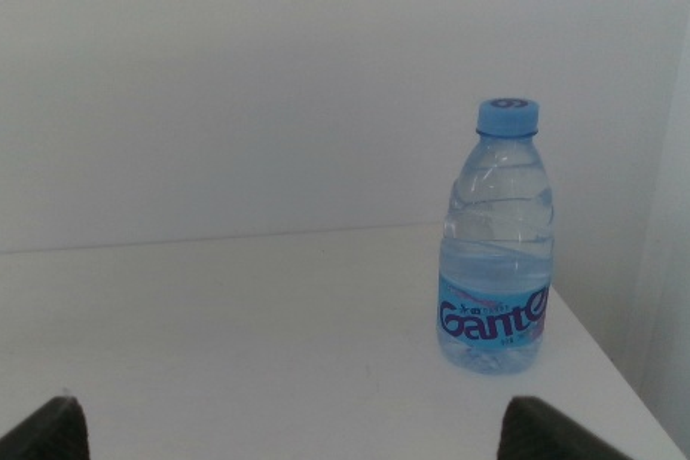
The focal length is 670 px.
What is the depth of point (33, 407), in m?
0.418
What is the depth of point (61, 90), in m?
0.560
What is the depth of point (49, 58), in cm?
54.8
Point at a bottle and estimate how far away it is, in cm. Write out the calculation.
Location: (497, 246)
Edges: (491, 373), (503, 99)
Apparent span = √((503 − 491)² + (373 − 99)²) = 274 px
True span ≈ 15.9 cm
Distance = focal length × true span ÷ apparent span = 670 × 15.9 ÷ 274 = 38.9 cm
